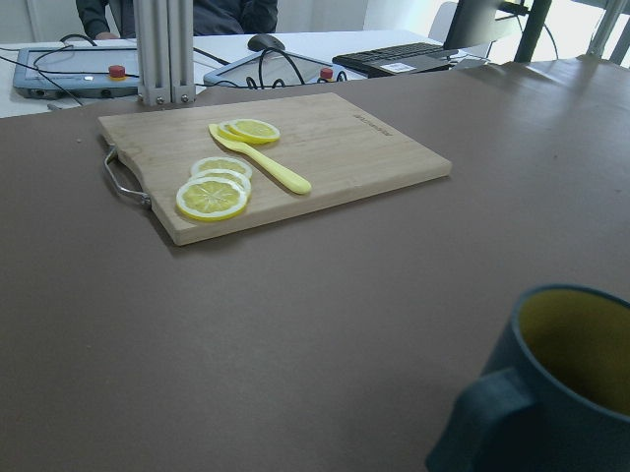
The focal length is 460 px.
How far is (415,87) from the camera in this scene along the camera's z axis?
808 mm

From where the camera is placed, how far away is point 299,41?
1369 mm

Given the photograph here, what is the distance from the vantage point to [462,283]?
379mm

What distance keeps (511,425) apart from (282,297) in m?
0.187

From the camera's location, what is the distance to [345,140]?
54.3 cm

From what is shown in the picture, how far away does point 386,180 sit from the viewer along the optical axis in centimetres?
47.7

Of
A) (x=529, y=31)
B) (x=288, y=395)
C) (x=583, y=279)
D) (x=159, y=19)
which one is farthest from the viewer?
(x=529, y=31)

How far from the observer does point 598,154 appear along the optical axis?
655 millimetres

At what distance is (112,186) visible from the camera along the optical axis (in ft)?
1.417

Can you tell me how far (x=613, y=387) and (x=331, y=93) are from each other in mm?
538

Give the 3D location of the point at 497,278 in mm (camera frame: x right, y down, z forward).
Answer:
(155, 34, 390)

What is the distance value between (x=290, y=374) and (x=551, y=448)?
0.148 m

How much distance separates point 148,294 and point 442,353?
20.9 cm

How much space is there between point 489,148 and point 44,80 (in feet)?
2.522

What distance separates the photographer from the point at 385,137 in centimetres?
56.7

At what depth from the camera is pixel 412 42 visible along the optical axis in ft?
5.054

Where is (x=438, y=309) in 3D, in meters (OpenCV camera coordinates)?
(0.094, 0.054, 0.350)

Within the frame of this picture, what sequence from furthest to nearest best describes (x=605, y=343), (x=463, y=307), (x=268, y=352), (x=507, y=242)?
(x=507, y=242)
(x=463, y=307)
(x=268, y=352)
(x=605, y=343)

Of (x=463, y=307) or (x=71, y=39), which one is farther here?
(x=71, y=39)

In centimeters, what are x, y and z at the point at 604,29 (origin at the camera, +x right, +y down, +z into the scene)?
(77.5, -56.0, 121.8)

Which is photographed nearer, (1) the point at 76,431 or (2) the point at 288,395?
(1) the point at 76,431

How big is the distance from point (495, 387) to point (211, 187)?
0.288m

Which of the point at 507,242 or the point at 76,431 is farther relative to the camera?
the point at 507,242
